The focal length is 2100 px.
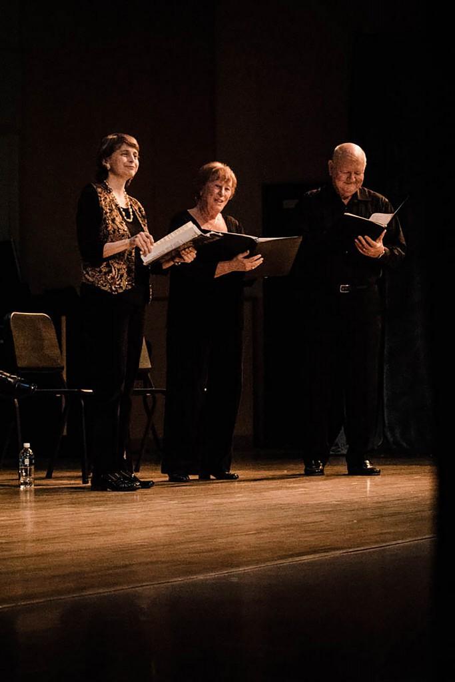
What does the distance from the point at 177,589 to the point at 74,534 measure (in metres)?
1.88

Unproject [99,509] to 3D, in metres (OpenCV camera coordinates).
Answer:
(-0.42, 0.55, 6.92)

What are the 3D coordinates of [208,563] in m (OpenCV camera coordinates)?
(-0.04, 0.47, 4.45)

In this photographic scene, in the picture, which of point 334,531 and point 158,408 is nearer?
point 334,531

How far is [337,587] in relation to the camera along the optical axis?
3.73 meters

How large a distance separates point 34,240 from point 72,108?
0.98 meters

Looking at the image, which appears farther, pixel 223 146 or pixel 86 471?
pixel 223 146

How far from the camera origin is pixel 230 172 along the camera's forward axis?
8.86m

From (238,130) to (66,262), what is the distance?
1.55m

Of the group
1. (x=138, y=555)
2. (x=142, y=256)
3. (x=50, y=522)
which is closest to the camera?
(x=138, y=555)

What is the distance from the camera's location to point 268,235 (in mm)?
15077

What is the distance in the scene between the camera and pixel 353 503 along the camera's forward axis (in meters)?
7.12

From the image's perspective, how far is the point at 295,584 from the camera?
12.6 feet

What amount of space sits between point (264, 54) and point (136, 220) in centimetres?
702

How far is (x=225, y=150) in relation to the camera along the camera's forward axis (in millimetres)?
15053

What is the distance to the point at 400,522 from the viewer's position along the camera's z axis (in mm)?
5890

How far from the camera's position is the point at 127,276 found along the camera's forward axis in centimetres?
789

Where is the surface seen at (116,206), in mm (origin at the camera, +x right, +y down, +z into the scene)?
(-420, -510, 7990)

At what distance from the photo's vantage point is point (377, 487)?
8.43 metres

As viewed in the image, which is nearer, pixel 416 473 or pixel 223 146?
pixel 416 473

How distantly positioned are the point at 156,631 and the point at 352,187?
256 inches

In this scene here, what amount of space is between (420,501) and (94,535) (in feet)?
6.29

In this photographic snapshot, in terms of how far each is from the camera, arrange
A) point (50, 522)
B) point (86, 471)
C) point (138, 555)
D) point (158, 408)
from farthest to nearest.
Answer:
point (158, 408), point (86, 471), point (50, 522), point (138, 555)
